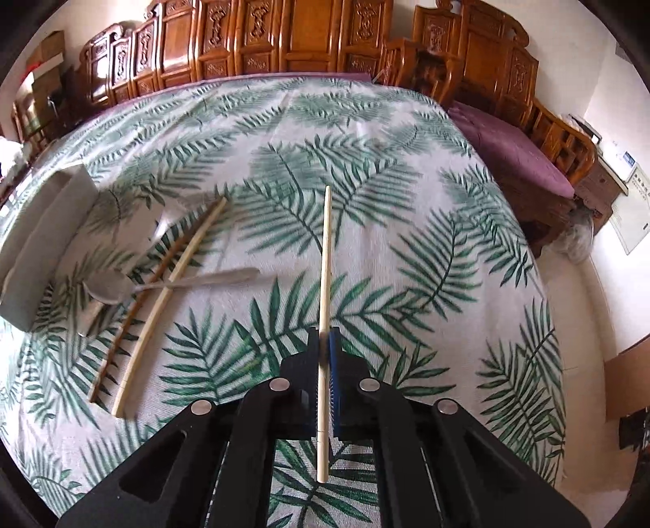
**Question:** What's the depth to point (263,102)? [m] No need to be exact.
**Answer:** The camera is 0.34 m from point (263,102).

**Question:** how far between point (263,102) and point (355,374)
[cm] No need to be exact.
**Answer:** My estimate is 43 cm.

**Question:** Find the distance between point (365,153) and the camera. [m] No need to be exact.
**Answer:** 0.26 m or so.

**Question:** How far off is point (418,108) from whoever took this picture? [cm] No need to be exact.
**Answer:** About 38 cm.

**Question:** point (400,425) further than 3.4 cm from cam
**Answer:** yes

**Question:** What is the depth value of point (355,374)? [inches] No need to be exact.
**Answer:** Its depth is about 3 in.

